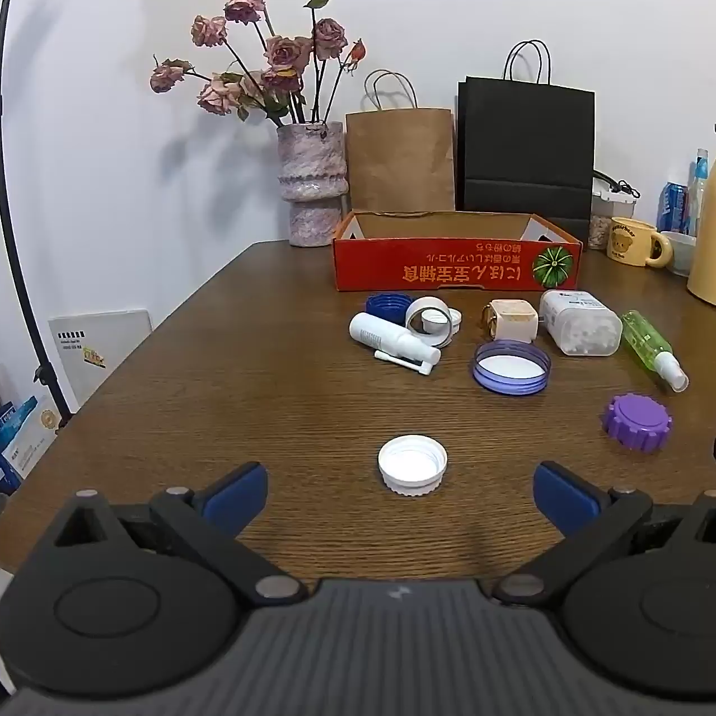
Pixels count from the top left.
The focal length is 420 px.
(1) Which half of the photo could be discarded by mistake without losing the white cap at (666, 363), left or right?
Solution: left
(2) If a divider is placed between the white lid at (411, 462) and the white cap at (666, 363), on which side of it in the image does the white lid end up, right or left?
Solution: left
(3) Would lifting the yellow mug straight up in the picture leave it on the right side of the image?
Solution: yes
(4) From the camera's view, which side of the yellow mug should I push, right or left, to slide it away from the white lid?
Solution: left
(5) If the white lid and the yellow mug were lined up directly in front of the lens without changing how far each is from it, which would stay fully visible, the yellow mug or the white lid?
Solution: the white lid
